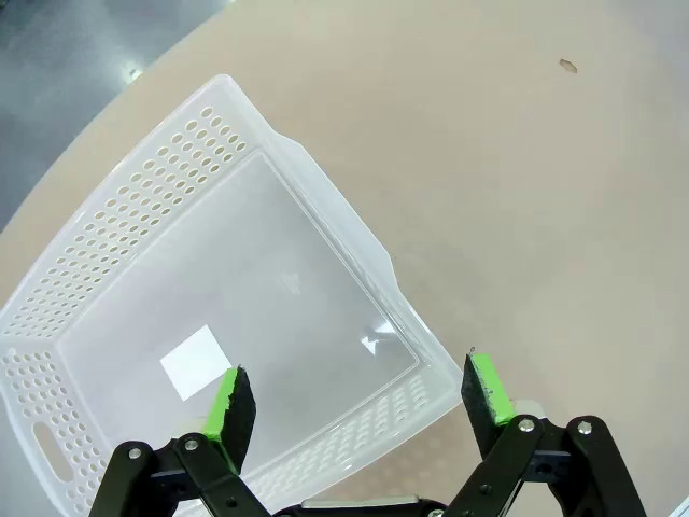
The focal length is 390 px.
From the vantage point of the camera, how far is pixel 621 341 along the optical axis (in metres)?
0.22

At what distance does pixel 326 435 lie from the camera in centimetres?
23.7

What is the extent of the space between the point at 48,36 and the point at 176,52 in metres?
2.33

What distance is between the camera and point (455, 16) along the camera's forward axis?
26.0cm

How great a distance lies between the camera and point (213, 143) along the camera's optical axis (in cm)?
23.5

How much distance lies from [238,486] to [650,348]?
0.906ft

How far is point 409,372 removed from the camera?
23.7 cm

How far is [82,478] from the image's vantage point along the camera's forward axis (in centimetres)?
22.3

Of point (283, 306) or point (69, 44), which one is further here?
point (69, 44)

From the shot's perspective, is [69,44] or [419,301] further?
[69,44]

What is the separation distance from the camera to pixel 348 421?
23.6 centimetres

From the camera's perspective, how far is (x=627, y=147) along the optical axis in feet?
0.75

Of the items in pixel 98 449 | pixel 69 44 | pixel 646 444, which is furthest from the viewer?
pixel 69 44

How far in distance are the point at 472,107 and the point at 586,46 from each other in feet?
0.42

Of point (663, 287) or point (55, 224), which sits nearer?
point (663, 287)

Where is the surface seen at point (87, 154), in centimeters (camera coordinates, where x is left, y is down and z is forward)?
(23.6, -10.1, 29.6)

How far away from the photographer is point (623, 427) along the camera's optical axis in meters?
0.21

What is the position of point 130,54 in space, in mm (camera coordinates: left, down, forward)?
(941, -925, 1371)

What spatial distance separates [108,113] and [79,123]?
1.51 meters

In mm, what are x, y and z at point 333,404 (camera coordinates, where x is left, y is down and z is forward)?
(7, 91, 241)

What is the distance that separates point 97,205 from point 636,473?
419 mm

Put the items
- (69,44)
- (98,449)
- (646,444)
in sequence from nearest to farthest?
1. (646,444)
2. (98,449)
3. (69,44)

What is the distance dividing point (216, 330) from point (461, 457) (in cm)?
18.5
